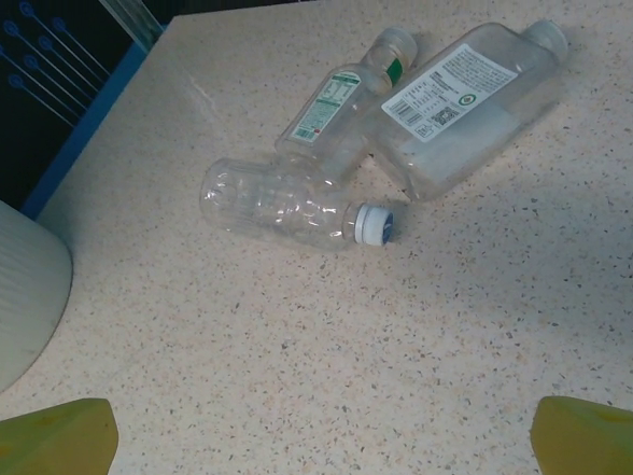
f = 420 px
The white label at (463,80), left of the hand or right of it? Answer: Right.
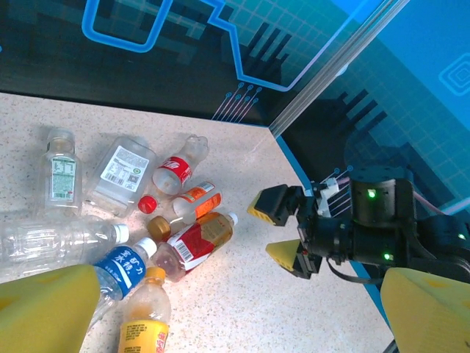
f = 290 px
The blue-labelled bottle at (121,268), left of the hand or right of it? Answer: Left.
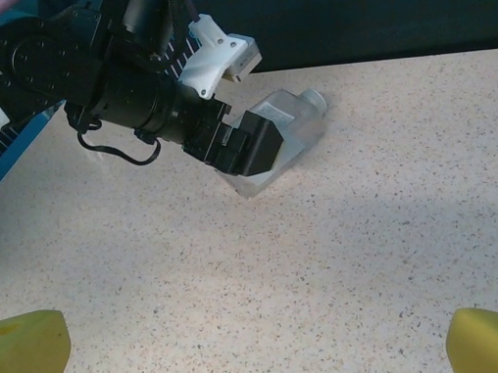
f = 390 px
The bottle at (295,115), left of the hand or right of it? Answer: Right.
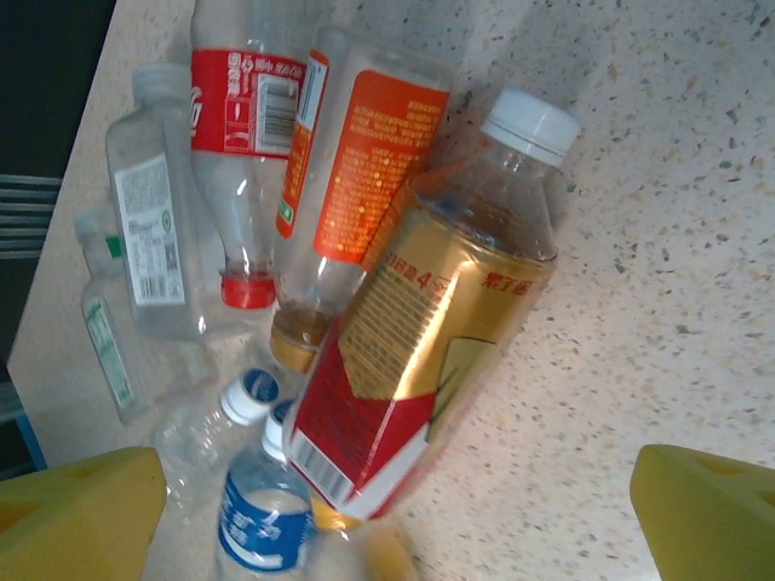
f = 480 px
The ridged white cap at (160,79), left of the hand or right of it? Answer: Left.
